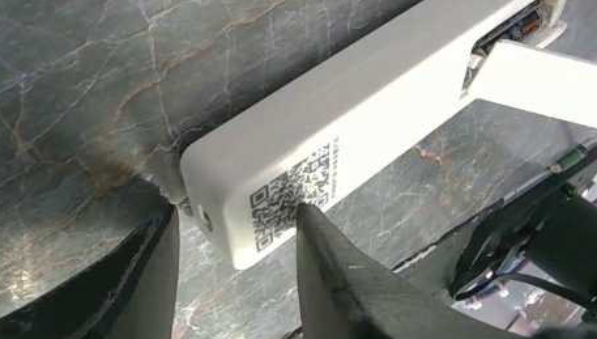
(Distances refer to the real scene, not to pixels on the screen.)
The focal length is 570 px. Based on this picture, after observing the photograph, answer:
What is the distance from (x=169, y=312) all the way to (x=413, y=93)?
0.281 ft

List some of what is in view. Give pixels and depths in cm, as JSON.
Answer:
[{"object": "thin white battery cover", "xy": [580, 88], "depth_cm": 17.3}, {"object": "slim white bar", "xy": [384, 98], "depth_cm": 14.7}]

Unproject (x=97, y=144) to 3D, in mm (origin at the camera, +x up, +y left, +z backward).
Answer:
(5, 43, -117)

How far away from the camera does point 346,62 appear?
14.9 cm

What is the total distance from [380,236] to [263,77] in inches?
5.71

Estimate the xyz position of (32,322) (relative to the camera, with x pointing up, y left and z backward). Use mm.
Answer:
(-21, 36, -73)

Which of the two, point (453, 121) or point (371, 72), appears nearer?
point (371, 72)

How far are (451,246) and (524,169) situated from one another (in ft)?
0.231

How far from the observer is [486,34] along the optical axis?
0.168 meters

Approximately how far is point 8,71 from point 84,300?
0.138 ft

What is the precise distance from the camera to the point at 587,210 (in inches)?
16.94

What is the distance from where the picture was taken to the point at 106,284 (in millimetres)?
90

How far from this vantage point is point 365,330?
7.4cm

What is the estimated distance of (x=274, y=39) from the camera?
13.6 centimetres

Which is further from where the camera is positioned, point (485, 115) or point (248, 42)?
point (485, 115)

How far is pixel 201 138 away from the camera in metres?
0.133

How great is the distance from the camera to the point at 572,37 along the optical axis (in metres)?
0.288
